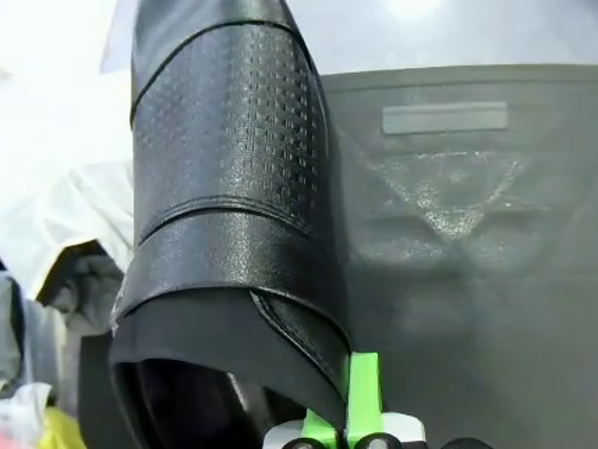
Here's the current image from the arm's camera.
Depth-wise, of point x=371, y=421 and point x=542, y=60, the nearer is point x=371, y=421.
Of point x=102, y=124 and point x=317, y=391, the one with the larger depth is point x=102, y=124.
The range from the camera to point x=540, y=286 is 226 millimetres.
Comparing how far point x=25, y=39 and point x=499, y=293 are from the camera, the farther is point x=25, y=39.
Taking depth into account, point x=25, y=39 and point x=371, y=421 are 2342 millimetres apart.
